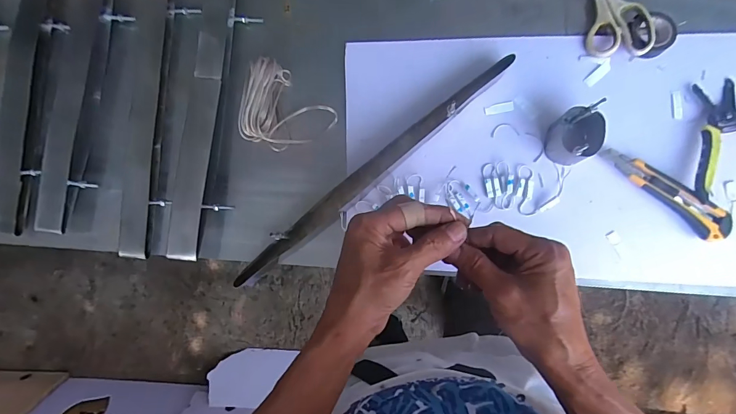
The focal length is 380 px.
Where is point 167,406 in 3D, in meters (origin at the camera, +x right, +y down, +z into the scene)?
(-0.625, 0.623, 1.191)

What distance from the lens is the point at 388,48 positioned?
55.8cm

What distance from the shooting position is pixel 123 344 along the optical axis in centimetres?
134.6

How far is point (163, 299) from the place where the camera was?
1342 mm

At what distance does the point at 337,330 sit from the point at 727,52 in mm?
643

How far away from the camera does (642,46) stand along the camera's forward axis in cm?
50.8

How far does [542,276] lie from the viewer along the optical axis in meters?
0.277

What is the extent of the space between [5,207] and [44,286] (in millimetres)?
1055

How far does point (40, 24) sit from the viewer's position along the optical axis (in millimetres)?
581

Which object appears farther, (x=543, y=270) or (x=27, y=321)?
(x=27, y=321)

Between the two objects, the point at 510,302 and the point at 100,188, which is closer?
the point at 510,302

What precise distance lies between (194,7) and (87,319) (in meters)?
1.276

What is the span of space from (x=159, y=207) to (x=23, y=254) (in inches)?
48.86

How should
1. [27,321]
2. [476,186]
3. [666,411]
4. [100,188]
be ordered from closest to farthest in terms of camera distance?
[476,186] < [100,188] < [666,411] < [27,321]

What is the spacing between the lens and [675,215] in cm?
49.2

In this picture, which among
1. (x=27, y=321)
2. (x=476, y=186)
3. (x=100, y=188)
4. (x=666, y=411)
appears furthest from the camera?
(x=27, y=321)

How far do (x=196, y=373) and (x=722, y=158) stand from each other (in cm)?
147.5

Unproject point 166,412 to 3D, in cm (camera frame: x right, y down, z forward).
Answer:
(-61.8, 63.0, 117.1)

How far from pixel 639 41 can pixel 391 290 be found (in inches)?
19.82

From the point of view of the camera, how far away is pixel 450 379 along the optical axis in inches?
13.23

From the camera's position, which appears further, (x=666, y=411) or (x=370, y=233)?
(x=666, y=411)

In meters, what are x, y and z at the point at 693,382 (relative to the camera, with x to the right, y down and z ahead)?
(1.003, 0.543, 1.180)

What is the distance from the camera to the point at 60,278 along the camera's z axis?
4.460 feet
